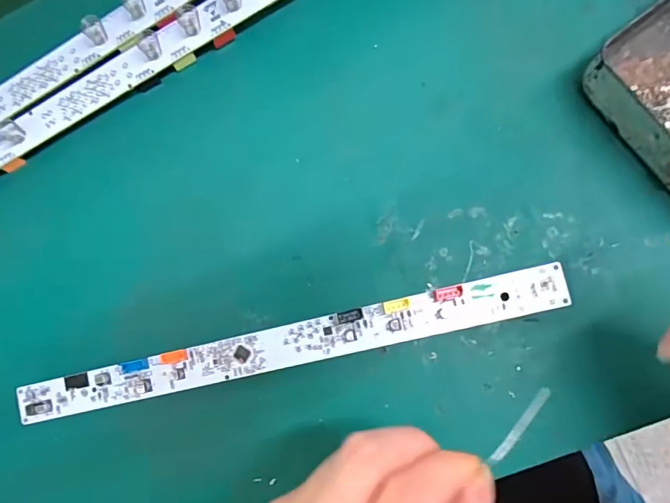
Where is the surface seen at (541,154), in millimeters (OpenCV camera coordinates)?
(100, -46, 253)

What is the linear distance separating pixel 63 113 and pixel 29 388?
0.157 metres

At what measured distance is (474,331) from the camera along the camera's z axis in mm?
242

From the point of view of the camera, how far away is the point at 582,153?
0.828 ft

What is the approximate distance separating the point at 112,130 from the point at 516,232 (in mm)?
228

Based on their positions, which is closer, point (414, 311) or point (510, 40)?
point (414, 311)

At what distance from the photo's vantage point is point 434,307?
0.767 feet

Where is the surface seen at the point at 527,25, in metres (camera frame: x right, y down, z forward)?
(0.094, -0.111, 0.262)

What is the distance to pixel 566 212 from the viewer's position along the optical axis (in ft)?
0.821

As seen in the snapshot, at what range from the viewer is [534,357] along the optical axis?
0.242 metres

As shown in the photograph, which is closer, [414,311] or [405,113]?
[414,311]

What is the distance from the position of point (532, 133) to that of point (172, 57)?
7.57 inches

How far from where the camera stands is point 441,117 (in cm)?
25.8

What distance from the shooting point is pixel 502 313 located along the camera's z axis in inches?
9.16

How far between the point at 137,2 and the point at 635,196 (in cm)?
27.3

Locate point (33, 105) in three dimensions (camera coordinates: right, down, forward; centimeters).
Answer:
(-17.3, -8.3, 25.1)

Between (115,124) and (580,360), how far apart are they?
0.919 feet

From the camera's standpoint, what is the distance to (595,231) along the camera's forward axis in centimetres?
25.0

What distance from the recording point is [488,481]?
176 mm

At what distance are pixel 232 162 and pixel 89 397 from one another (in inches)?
6.13
